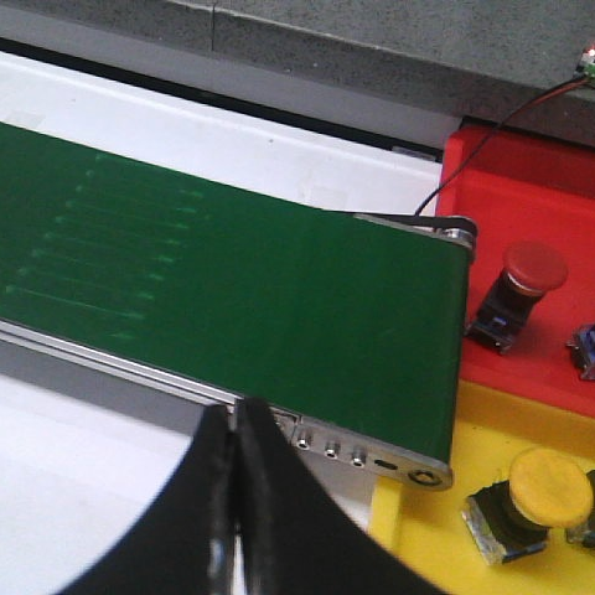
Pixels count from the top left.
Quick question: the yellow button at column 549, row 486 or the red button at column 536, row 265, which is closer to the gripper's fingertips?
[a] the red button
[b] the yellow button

b

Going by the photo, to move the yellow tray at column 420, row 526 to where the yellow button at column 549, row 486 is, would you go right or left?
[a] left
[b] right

b

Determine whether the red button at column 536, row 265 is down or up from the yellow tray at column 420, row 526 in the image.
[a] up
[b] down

a

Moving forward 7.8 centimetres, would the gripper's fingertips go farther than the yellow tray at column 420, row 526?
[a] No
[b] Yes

a

